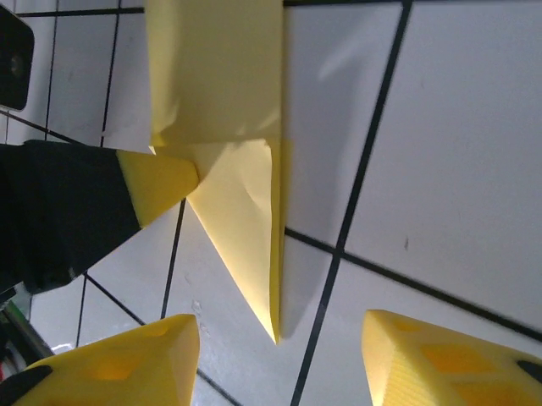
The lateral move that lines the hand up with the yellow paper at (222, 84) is 1.1 inches to the left.
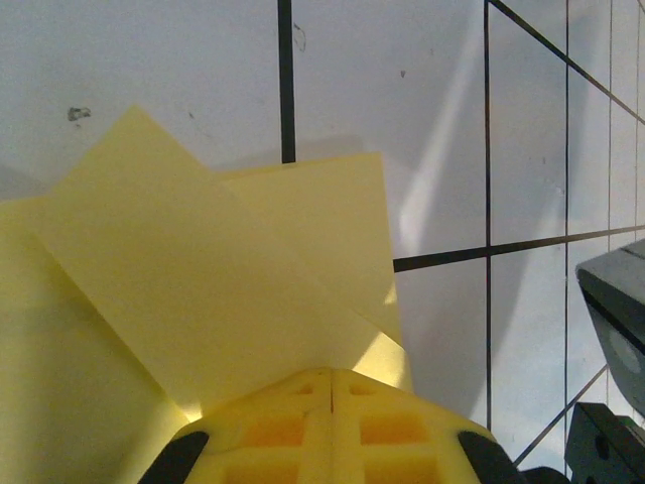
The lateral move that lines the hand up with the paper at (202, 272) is 0.9 inches to the left.
